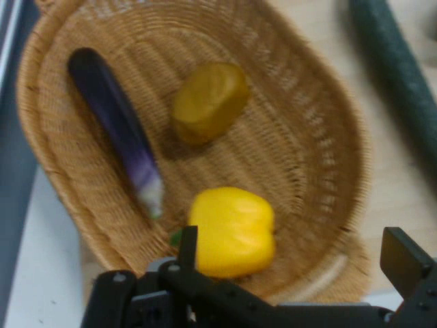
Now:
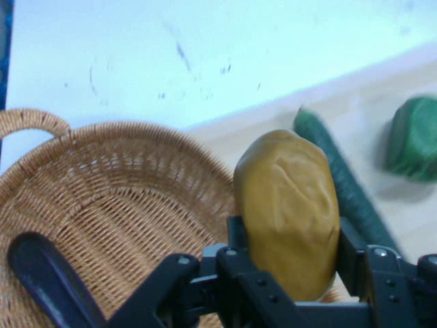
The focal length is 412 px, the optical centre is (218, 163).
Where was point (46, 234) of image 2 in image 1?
[103, 57]
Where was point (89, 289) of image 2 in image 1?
[134, 110]
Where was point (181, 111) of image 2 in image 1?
out of view
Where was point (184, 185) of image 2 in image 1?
[230, 28]
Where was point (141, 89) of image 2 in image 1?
out of view
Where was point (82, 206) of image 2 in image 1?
[137, 40]
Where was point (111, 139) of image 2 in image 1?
out of view
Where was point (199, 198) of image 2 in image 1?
[242, 41]
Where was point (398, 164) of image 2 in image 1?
out of view
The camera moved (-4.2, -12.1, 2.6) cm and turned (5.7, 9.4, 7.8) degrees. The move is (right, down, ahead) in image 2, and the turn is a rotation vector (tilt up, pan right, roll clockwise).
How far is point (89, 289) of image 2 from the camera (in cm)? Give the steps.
In image 1: (134, 110)
Lens distortion: small
Corrected for the turn = (134, 110) rotated by (-5.7, -9.4, -7.8) degrees = (57, 167)
Disparity in y = 167 - 289 = -122 px
Pixels from centre = 167 - 163 = 4 px
Depth = (focal length · move down - pixels from centre · move ahead) / disparity = (412 · (-12.1) - 4 · 2.6) / (-122) = (-4985.2 - 10.4) / (-122) = -4995.6 / (-122) = 40.9 cm
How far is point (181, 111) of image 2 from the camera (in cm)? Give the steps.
In image 1: out of view, so can't triangulate
Depth ≈ 48.5 cm
